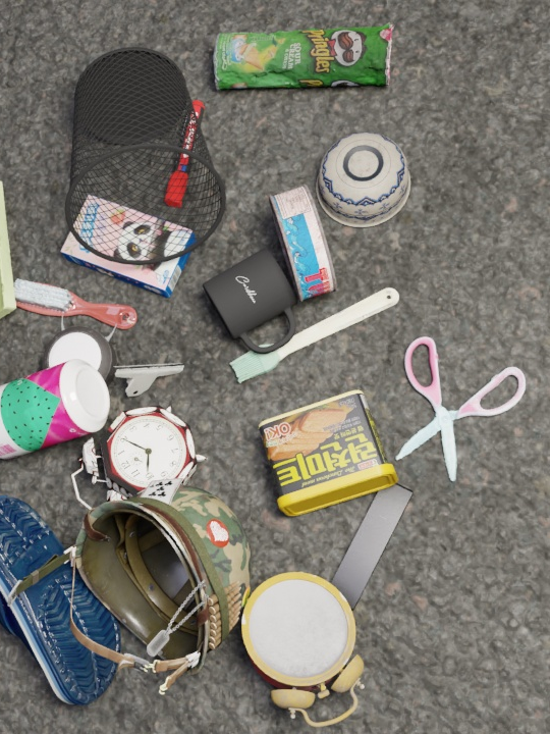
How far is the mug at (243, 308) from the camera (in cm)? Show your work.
Edge pixels: (235, 264), (281, 346)
Real size parallel to the image plane ≈ 11.2 cm
Size in the image = √((281 − 235)² + (346 − 264)²) = 94 px
Focal length ≈ 930 px
Distance from the camera = focal length × real size / size in the image = 930 × 11.2 / 94 = 110.8 cm
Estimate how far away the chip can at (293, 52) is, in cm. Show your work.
Edge pixels: (213, 60), (391, 54)
Real size parallel to the image plane ≈ 22.6 cm
Size in the image = √((391 − 213)² + (60 − 54)²) = 178 px
Distance from the camera = focal length × real size / size in the image = 930 × 22.6 / 178 = 118.1 cm
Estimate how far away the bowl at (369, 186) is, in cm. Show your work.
Edge pixels: (315, 181), (411, 181)
Real size parallel to the image plane ≈ 11.6 cm
Size in the image = 411 − 315 = 96 px
Distance from the camera = focal length × real size / size in the image = 930 × 11.6 / 96 = 112.4 cm
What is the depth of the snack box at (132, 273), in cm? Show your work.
Edge pixels: (69, 232), (177, 282)
Real size parallel to the image plane ≈ 15.2 cm
Size in the image = √((177 − 69)² + (282 − 232)²) = 119 px
Distance from the camera = focal length × real size / size in the image = 930 × 15.2 / 119 = 118.8 cm
